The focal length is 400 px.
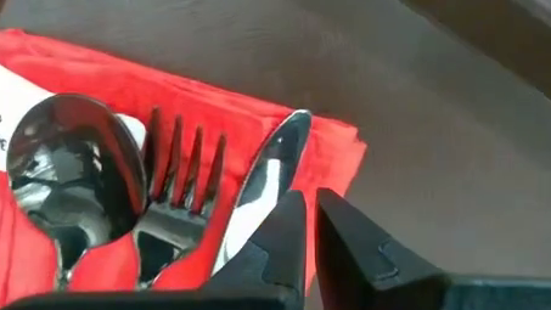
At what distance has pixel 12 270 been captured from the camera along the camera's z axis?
13.9 cm

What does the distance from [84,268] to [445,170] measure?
124 mm

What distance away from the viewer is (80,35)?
4.93 inches

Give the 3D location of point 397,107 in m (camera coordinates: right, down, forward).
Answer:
(0.039, -0.015, 0.127)

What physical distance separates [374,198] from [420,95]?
3.7 cm

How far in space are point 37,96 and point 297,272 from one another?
104 millimetres

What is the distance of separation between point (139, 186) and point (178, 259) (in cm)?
2.8

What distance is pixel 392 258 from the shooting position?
0.222 ft

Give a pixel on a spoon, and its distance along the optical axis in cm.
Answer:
(72,165), 12.1 cm

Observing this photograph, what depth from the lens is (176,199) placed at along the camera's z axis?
0.419 feet

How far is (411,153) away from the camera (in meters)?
0.131

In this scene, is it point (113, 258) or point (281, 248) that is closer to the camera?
point (281, 248)

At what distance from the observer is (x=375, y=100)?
126 millimetres

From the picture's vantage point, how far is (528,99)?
124 mm

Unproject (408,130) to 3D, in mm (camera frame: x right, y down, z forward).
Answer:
(43, -8, 129)

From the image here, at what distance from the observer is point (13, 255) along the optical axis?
138 mm

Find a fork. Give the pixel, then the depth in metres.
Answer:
(176,161), 0.126 metres
